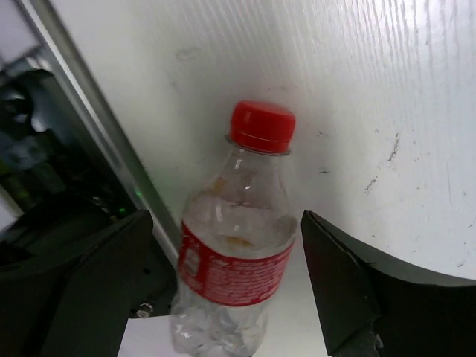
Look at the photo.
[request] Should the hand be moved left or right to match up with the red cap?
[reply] right
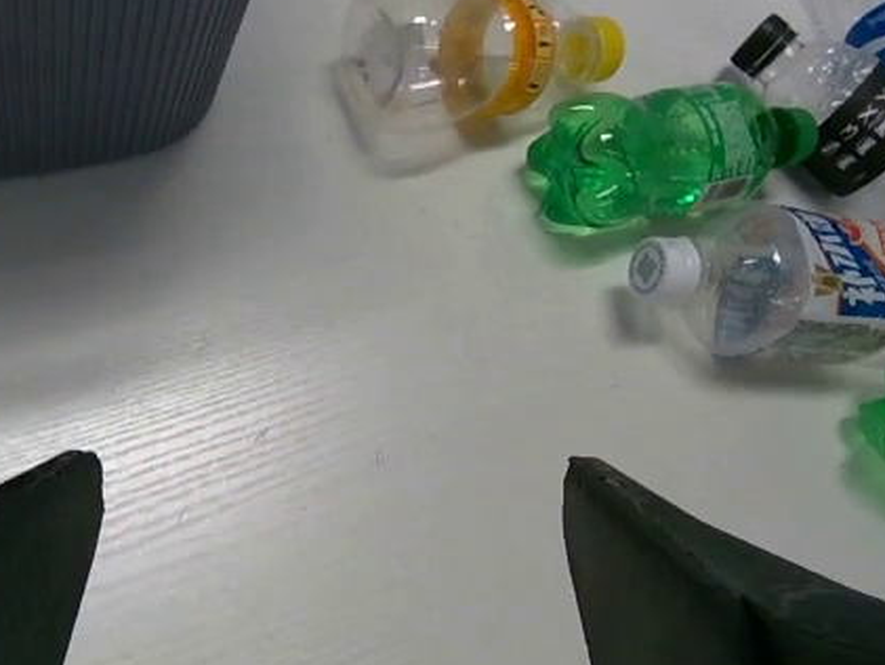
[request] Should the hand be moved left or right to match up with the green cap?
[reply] right
